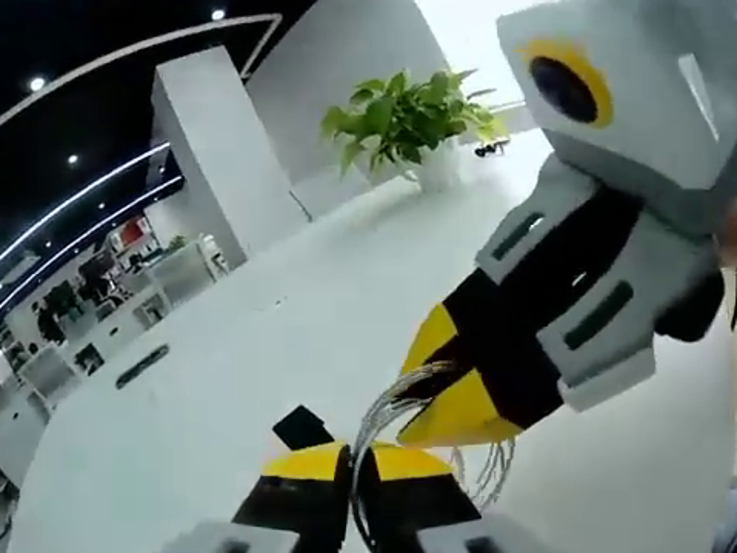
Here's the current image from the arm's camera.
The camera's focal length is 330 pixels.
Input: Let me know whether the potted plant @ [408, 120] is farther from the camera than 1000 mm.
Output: No.
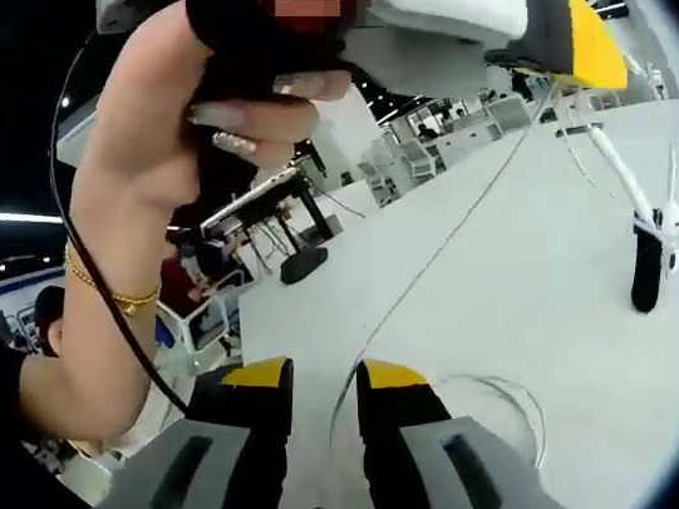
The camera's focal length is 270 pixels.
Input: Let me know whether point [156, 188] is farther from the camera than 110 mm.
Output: No.
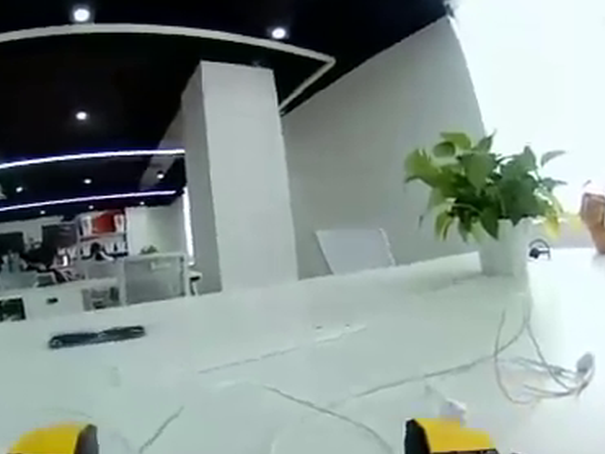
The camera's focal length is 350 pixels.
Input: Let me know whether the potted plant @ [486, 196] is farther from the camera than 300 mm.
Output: Yes.
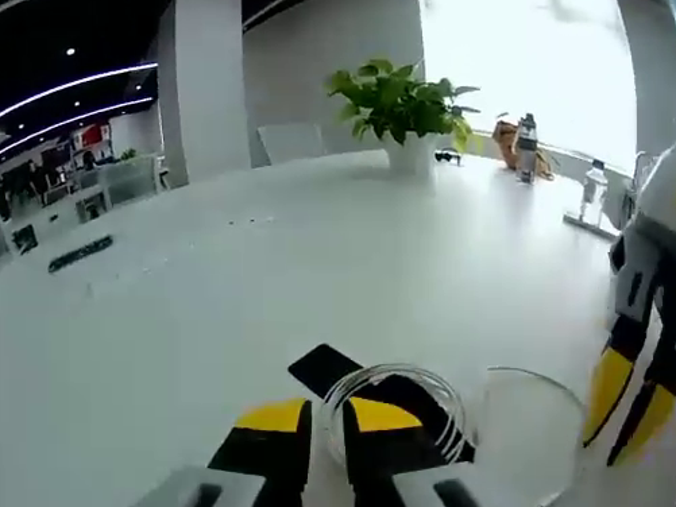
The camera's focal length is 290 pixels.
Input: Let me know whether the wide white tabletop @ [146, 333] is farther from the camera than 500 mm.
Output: No.
